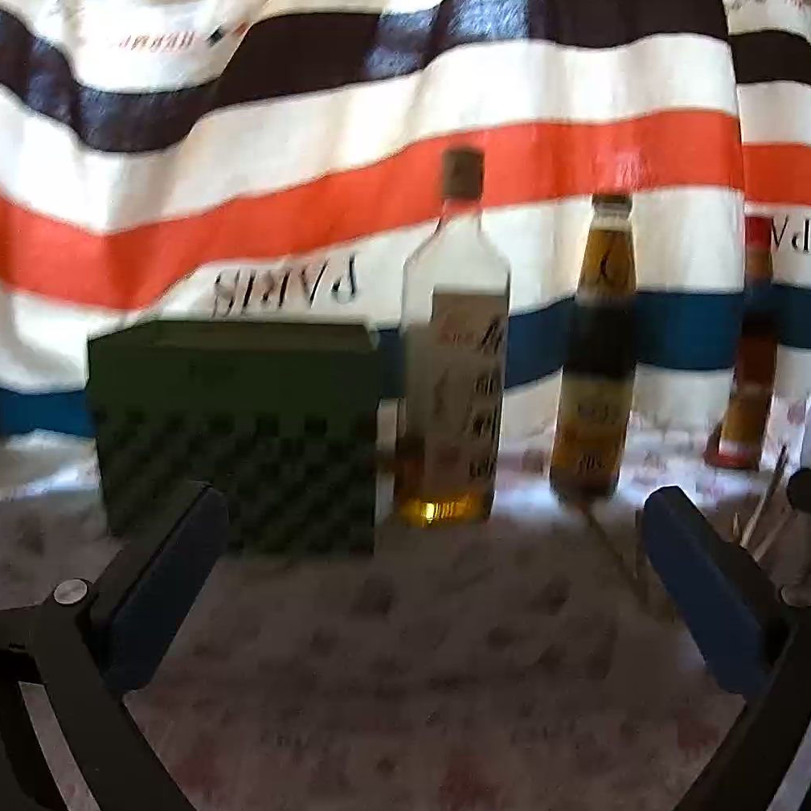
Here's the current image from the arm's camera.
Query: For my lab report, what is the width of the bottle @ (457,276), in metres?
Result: 0.068 metres.
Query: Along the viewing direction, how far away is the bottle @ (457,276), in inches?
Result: 12.1 inches.
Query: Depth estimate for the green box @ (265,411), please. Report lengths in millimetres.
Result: 255 millimetres.
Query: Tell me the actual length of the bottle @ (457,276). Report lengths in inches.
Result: 10.0 inches.
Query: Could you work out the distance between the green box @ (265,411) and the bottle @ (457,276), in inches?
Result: 5.6 inches.
